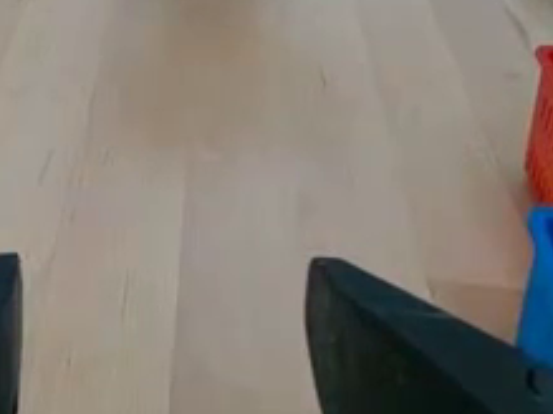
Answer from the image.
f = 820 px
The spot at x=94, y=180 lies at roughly 0.330 metres from the camera.
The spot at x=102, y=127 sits 0.358 metres from the camera.
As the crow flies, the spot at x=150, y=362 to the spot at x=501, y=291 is 0.140 metres.
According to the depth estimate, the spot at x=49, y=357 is 0.258 metres from the camera.
